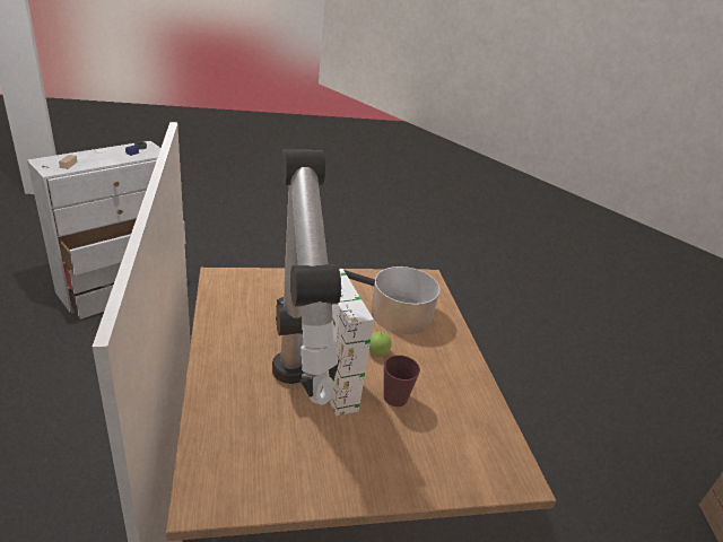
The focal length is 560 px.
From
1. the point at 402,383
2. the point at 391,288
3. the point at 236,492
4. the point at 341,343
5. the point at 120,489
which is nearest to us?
the point at 120,489

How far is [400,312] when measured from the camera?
1630mm

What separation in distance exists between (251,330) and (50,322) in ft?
4.975

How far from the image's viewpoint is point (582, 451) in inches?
91.93

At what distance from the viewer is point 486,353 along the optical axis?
279.5 cm

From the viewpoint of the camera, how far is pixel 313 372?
1044mm

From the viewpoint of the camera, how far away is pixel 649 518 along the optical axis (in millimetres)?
2094

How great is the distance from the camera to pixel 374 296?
169.0 cm

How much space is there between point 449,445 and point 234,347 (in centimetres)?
63.0

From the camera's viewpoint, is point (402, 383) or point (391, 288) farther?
point (391, 288)

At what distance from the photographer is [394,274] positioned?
1.784 meters

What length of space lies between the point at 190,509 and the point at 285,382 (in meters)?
0.401

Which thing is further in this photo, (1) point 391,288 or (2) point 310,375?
(1) point 391,288

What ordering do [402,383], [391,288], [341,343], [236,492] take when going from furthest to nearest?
1. [391,288]
2. [402,383]
3. [341,343]
4. [236,492]

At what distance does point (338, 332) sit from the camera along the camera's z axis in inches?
50.70

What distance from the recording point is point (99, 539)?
178.2 centimetres

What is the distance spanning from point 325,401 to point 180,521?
14.63 inches

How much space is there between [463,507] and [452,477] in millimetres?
77

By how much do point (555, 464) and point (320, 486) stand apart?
140.8 cm

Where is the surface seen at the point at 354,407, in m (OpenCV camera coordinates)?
(-0.018, 0.336, 1.376)

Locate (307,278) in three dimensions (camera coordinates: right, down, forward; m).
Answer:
(-0.096, 0.013, 0.996)

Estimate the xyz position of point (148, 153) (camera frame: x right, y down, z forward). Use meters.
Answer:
(-1.005, -0.557, 2.630)

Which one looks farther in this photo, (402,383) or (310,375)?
(402,383)
